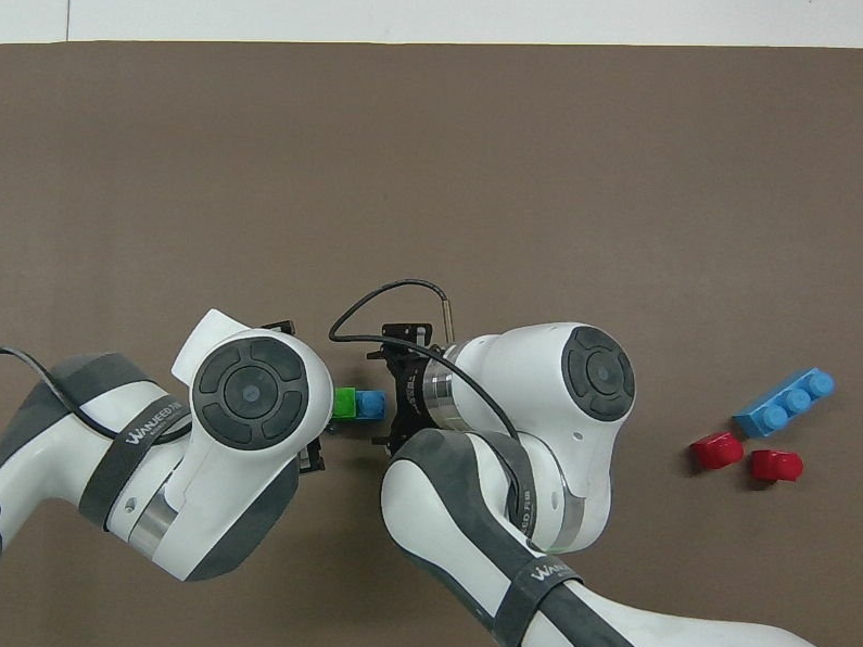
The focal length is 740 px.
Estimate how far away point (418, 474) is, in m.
0.508
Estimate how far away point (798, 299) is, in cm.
86.9
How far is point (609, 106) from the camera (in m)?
0.891
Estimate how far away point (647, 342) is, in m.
0.860
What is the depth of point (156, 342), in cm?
86.2
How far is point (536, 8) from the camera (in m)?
0.906
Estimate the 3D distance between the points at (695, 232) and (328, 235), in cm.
43.3
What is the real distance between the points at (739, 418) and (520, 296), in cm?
27.9
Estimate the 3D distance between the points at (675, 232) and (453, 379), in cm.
42.3
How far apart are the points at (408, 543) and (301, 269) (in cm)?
44.1
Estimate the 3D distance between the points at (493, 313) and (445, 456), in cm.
38.7
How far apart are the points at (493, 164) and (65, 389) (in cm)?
59.0
